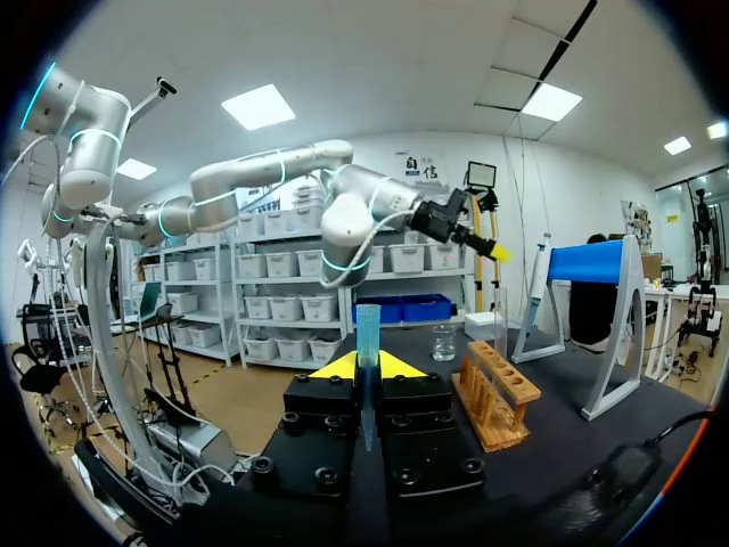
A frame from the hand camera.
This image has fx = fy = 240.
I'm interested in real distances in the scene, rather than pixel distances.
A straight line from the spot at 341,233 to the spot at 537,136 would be 3.45 m long.
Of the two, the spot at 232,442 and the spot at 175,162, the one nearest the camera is the spot at 232,442.
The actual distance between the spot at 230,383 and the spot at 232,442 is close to 0.94 m.
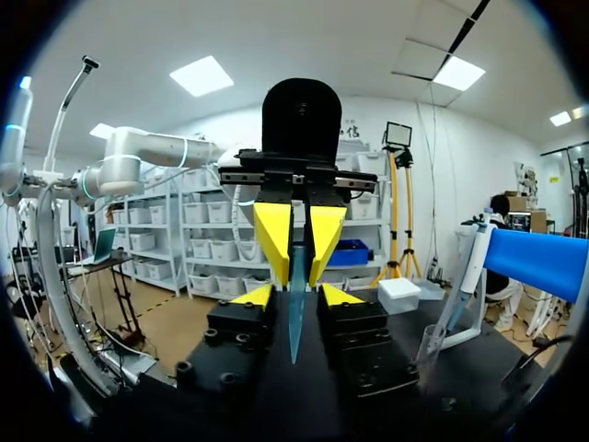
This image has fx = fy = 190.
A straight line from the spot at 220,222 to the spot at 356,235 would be 1.61 m long.
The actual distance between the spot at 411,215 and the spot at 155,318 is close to 2.96 m.
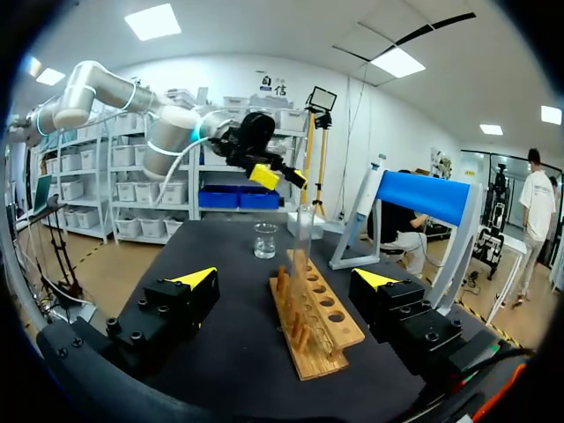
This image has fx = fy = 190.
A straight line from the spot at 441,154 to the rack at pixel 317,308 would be 5.08 m long.
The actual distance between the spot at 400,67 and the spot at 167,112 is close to 2.81 m.
